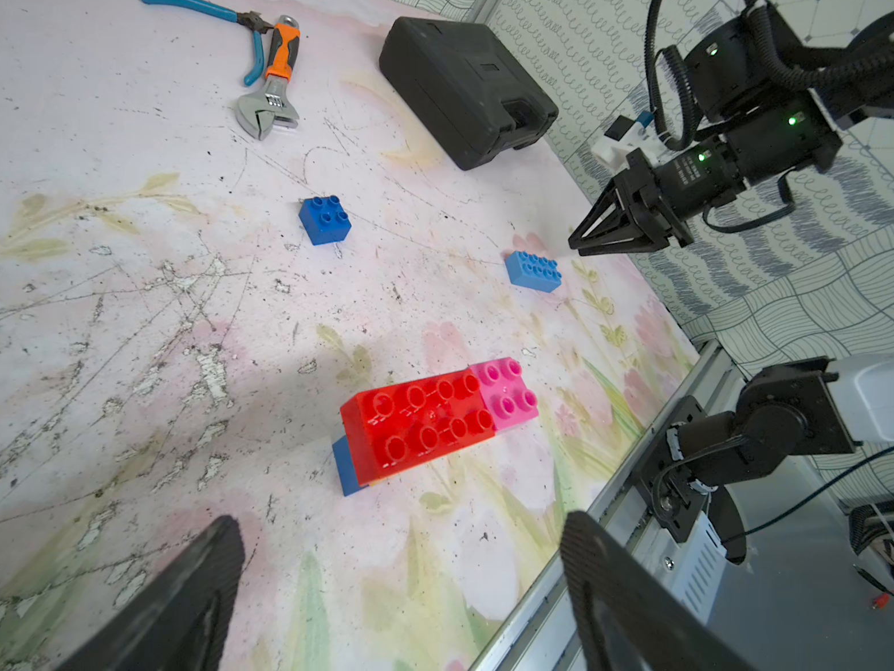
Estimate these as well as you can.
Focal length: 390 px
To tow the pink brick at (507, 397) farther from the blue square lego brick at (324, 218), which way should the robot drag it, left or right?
right

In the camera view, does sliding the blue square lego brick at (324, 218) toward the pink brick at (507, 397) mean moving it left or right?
right

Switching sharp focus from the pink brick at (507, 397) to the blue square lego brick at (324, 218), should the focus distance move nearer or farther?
farther

